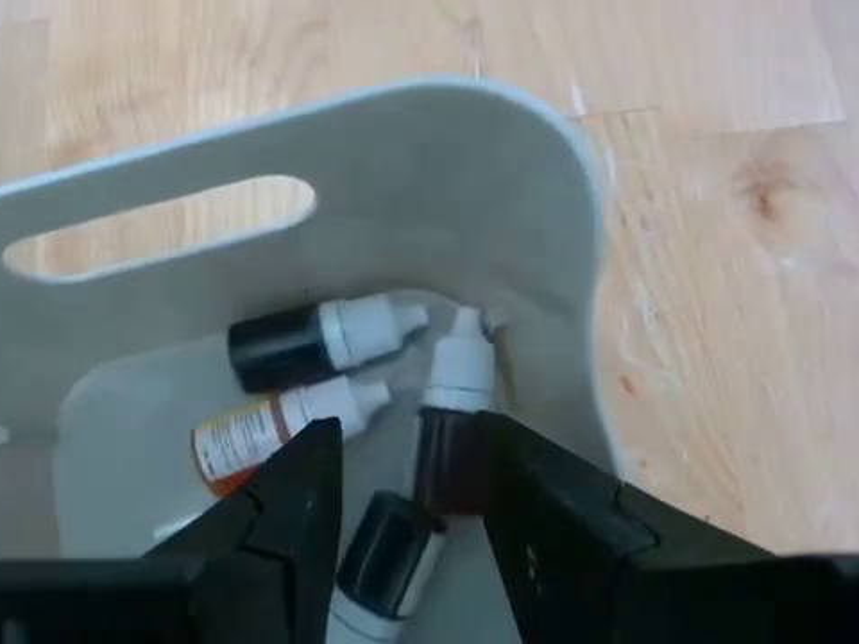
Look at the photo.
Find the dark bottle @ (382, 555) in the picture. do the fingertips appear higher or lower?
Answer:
Higher
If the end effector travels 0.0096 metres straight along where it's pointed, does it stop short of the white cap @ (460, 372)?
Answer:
Yes
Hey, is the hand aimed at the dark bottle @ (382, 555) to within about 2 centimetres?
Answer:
No
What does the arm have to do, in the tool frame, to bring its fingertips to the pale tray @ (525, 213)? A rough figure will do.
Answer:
Right 2 centimetres / up 4 centimetres / forward 1 centimetre
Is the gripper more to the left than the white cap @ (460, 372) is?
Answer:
Yes
